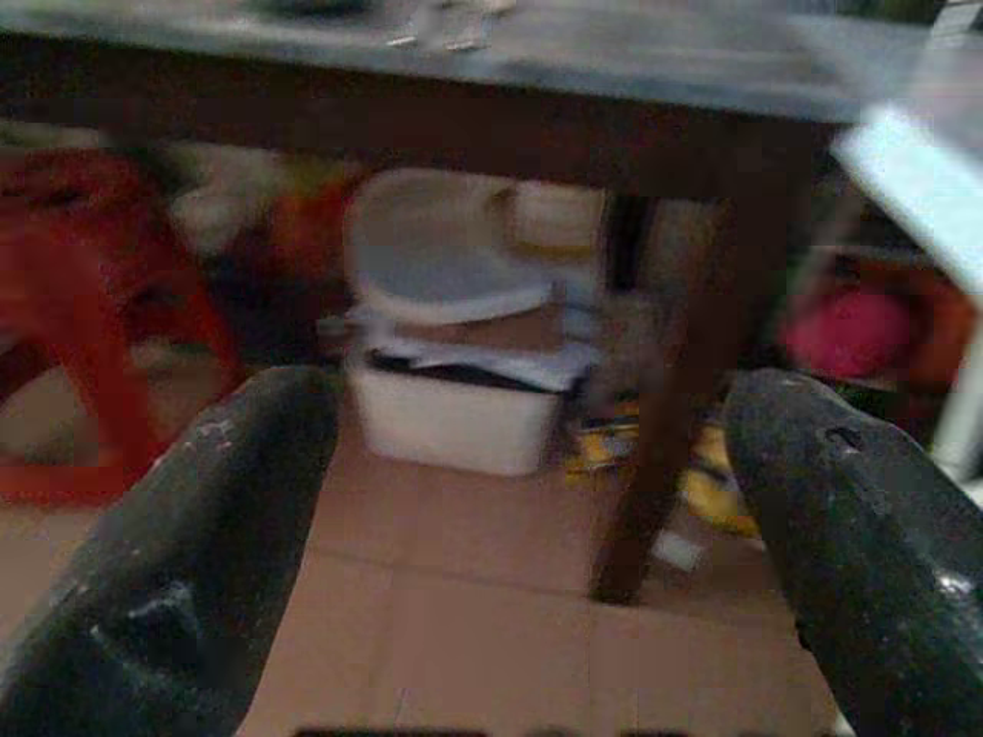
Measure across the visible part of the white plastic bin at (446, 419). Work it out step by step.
True size ~ 28.6 cm
Edge pixels: (357, 400), (546, 442)
Size in pixels = sqrt((546 - 357)**2 + (442 - 400)**2) = 194 px
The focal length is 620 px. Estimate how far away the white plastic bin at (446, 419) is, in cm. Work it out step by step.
Distance from the camera = focal length * true size / size in pixels = 620 * 28.6 / 194 = 91.4 cm
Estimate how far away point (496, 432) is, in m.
0.909
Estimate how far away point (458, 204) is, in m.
0.998
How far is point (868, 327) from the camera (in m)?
0.869
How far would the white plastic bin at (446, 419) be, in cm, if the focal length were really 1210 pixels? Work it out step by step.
Distance from the camera = focal length * true size / size in pixels = 1210 * 28.6 / 194 = 178.4 cm
